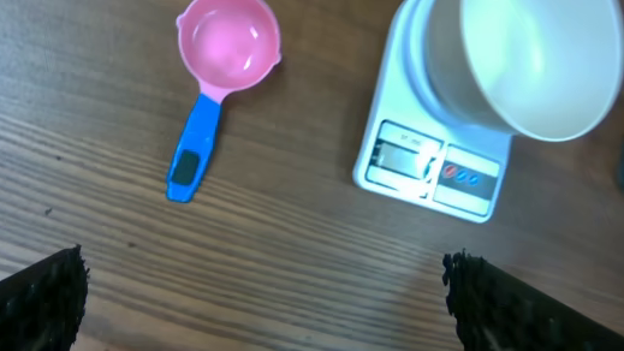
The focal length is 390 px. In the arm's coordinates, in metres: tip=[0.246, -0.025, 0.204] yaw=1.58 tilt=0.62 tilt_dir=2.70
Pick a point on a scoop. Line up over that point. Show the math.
Scoop: pixel (229, 22)
Where the gripper would land: (190, 202)
Error right in the picture ≈ 0.023 m
Error up in the picture ≈ 0.142 m
Picture right, in the arm's axes = (cos(yaw), sin(yaw)) = (cos(1.58), sin(1.58)) = (-0.009, 1.000)
Picture up, in the arm's axes = (-sin(yaw), cos(yaw)) = (-1.000, -0.009)
Move = error right × picture right + error up × picture up = 0.023 × (-0.009, 1.000) + 0.142 × (-1.000, -0.009) = (-0.142, 0.022) m
New position = tip + move = (0.246, -0.025) + (-0.142, 0.022) = (0.104, -0.003) m
Length of the move = √((-0.142)² + 0.022²) = 0.144 m
Already lined up (within 0.02 m)? 0.144 ≥ 0.02, so no
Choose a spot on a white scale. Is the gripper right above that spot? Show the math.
White scale: pixel (432, 162)
Where the gripper would land: (190, 202)
Error right in the picture ≈ 0.210 m
Error up in the picture ≈ 0.034 m
Picture right, in the arm's axes = (cos(yaw), sin(yaw)) = (cos(1.58), sin(1.58)) = (-0.009, 1.000)
Picture up, in the arm's axes = (-sin(yaw), cos(yaw)) = (-1.000, -0.009)
Move = error right × picture right + error up × picture up = 0.210 × (-0.009, 1.000) + 0.034 × (-1.000, -0.009) = (-0.036, 0.210) m
New position = tip + move = (0.246, -0.025) + (-0.036, 0.210) = (0.210, 0.185) m
Length of the move = √((-0.036)² + 0.210²) = 0.213 m
Lined up (within 0.02 m)? 0.213 ≥ 0.02, so no
